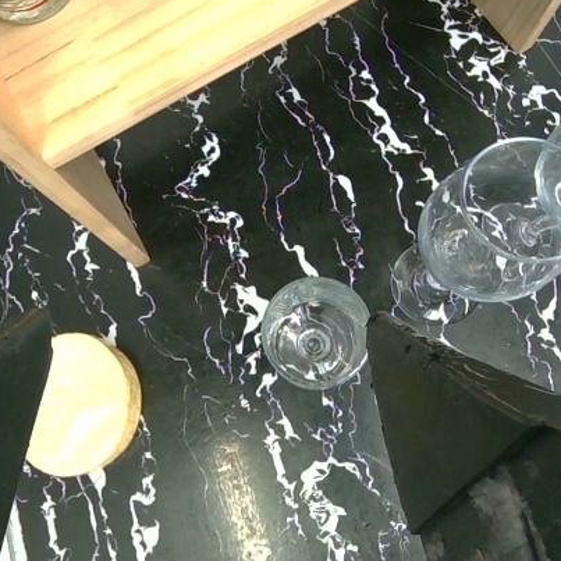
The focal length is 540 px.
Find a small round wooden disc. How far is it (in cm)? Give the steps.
Location: (91, 404)
Edges: (74, 475), (104, 342)
Size in pixels = √((104 - 74)² + (475 - 342)²) = 136 px
Physical size ≈ 10.1 cm
Distance from the camera = focal length · physical size / size in pixels = 540 · 10.1 / 136 = 40.1 cm
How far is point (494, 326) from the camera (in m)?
0.422
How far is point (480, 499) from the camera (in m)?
0.086
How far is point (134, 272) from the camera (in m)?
0.480
